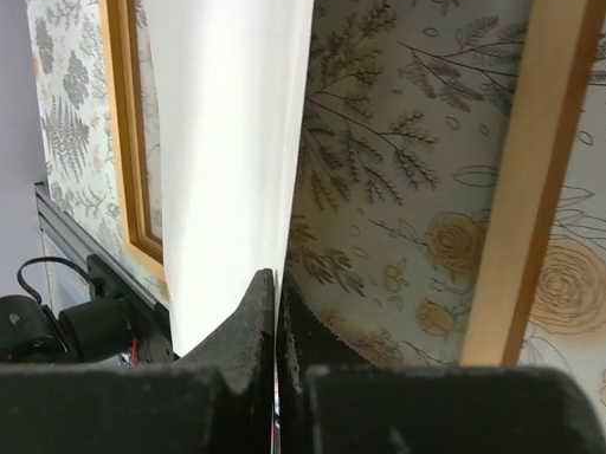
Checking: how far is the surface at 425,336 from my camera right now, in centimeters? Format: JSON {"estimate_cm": 22.3}
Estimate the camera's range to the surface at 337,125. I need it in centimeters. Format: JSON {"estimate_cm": 23.2}
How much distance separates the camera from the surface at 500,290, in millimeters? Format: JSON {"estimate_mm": 167}
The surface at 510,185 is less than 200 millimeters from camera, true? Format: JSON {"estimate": true}
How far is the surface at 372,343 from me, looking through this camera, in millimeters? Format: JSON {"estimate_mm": 248}
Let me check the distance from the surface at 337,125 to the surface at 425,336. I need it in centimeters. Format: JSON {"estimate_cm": 11.1}
